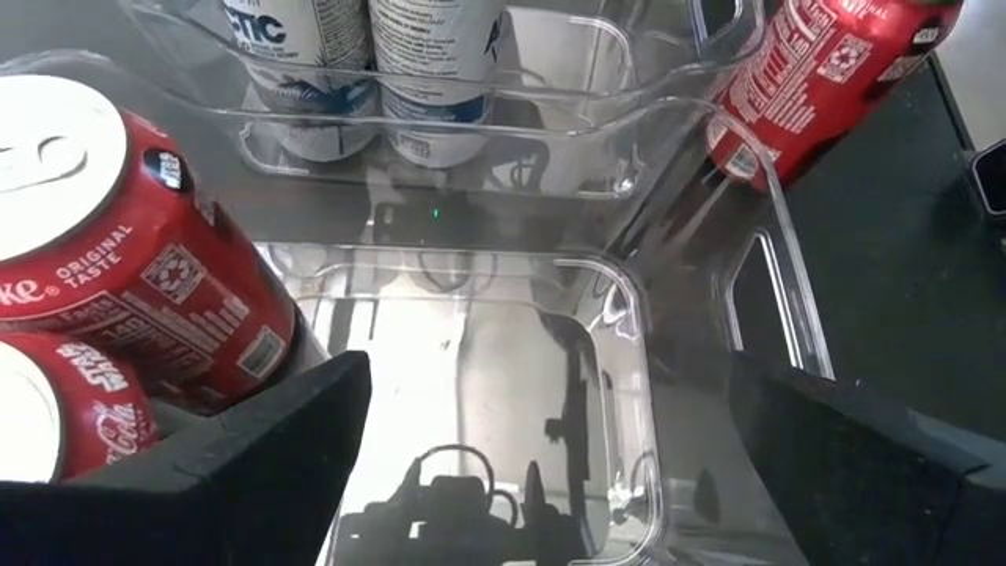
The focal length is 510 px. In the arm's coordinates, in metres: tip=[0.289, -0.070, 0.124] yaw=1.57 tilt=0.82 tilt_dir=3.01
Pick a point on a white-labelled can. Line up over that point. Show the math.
White-labelled can: pixel (434, 36)
Where the gripper would land: (493, 460)
Error right in the picture ≈ -0.034 m
Error up in the picture ≈ 0.145 m
Picture right, in the arm's axes = (cos(yaw), sin(yaw)) = (cos(1.57), sin(1.57)) = (0.001, 1.000)
Picture up, in the arm's axes = (-sin(yaw), cos(yaw)) = (-1.000, 0.001)
Move = error right × picture right + error up × picture up = -0.034 × (0.001, 1.000) + 0.145 × (-1.000, 0.001) = (-0.145, -0.034) m
Target = tip + move = (0.289, -0.070) + (-0.145, -0.034) = (0.144, -0.104) m
Length of the move = √((-0.145)² + (-0.034)²) = 0.149 m
Already lined up (within 0.02 m)? 0.149 ≥ 0.02, so no
